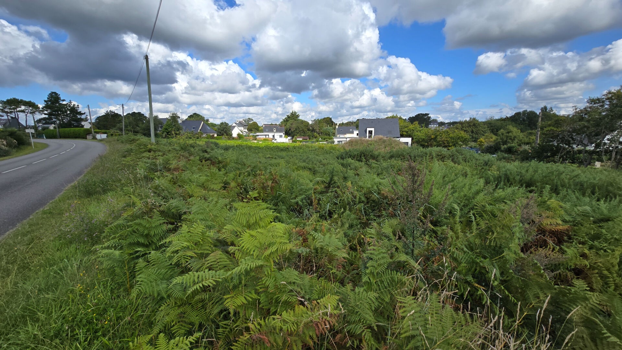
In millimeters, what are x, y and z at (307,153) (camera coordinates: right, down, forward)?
(-226, -1325, 15352)

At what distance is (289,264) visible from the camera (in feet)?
8.39

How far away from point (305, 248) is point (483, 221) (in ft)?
6.94

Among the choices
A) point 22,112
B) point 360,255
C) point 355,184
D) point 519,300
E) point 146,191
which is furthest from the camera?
point 22,112

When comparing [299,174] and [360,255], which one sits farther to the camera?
[299,174]

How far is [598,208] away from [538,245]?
1105 mm

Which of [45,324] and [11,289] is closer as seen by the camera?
[45,324]

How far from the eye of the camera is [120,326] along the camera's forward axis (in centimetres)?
216

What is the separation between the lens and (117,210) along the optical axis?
4.29 metres

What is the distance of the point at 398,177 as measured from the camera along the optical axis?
395cm

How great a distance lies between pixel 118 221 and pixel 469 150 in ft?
43.8

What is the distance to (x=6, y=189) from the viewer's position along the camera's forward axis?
351 inches

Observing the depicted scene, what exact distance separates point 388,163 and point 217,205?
578cm

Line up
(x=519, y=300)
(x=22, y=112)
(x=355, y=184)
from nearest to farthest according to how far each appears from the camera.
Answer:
(x=519, y=300), (x=355, y=184), (x=22, y=112)

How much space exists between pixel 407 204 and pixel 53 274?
441 centimetres

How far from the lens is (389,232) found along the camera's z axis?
2.87 meters

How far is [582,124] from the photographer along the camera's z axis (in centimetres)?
2380

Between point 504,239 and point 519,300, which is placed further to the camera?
point 504,239

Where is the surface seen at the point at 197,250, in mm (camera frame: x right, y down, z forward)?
(-1104, 730, 2457)

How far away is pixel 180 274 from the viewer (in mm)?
2557

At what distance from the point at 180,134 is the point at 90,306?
39.5m

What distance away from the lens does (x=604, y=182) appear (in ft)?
14.6

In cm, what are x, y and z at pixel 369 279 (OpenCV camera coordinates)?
(52, 93, 226)
